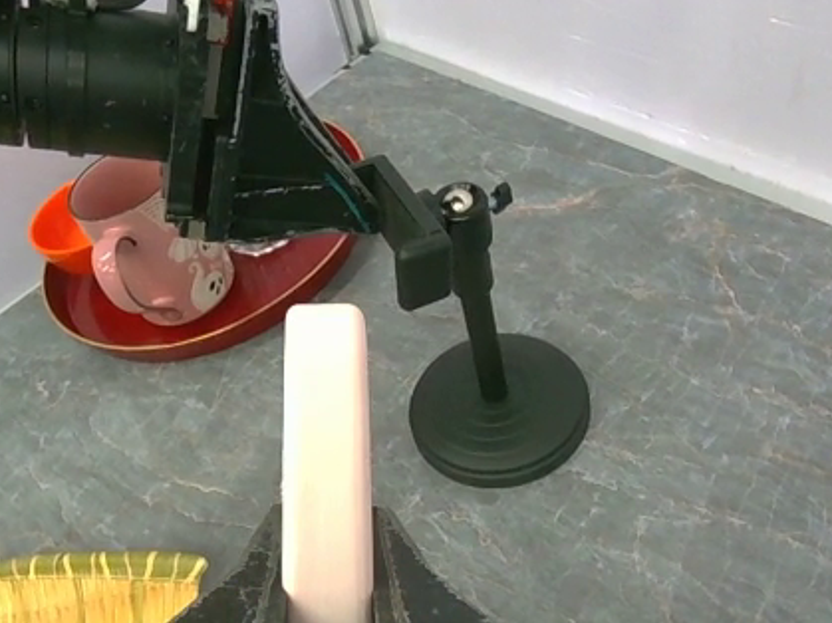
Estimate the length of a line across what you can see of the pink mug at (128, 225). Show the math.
True size ≈ 13.6 cm
Opposite edges: (84, 170), (201, 316)
Size in pixels = √((201 − 84)² + (316 − 170)²) = 187 px
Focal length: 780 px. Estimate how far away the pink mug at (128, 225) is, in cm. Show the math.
Distance = focal length × true size ÷ size in pixels = 780 × 13.6 ÷ 187 = 56.7 cm
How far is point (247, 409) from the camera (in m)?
0.56
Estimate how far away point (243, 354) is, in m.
0.59
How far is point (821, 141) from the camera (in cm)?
51.7
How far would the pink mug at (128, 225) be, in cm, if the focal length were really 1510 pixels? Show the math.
Distance = focal length × true size ÷ size in pixels = 1510 × 13.6 ÷ 187 = 109.8 cm
